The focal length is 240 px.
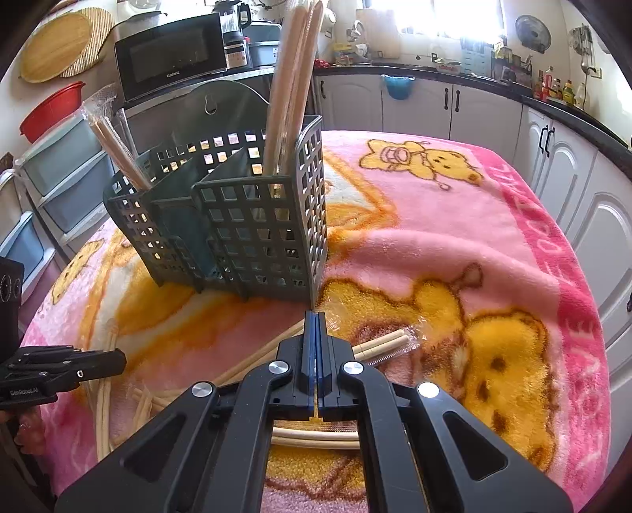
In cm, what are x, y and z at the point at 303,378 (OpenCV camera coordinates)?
(-0.4, 4.1, 7.7)

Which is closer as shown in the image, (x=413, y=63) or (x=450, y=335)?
(x=450, y=335)

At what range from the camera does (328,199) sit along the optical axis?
290 mm

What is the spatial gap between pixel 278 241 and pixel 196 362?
11.2 cm

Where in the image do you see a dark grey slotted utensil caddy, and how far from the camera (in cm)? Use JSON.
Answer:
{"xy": [253, 221], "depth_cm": 13.4}

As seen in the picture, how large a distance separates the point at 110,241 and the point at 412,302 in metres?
0.451

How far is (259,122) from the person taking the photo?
15.6cm

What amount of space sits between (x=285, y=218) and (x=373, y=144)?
0.383 meters

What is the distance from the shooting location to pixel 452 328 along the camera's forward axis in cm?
15.2

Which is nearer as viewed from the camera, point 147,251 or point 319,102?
point 147,251

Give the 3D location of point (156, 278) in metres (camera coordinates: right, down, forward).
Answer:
(-0.161, 0.019, 0.211)

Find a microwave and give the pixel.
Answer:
(170, 59)

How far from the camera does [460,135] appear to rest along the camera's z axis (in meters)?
1.042

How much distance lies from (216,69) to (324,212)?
852 millimetres

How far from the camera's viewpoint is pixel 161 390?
0.451ft

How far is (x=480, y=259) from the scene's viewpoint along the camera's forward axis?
17.7 centimetres

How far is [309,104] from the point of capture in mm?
1313

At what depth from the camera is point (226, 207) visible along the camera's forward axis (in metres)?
0.130

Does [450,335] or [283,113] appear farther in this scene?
[450,335]
